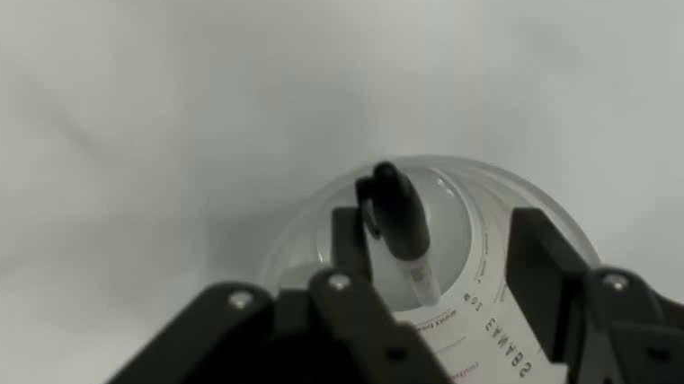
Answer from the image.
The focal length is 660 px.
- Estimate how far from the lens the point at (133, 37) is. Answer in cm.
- about 26.0 cm
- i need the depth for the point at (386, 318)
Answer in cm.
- about 11.0 cm
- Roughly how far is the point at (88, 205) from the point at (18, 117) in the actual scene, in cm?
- about 4.5 cm
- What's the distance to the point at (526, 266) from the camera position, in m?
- about 0.158 m
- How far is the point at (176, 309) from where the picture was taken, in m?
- about 0.282 m
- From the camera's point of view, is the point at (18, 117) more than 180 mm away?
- yes
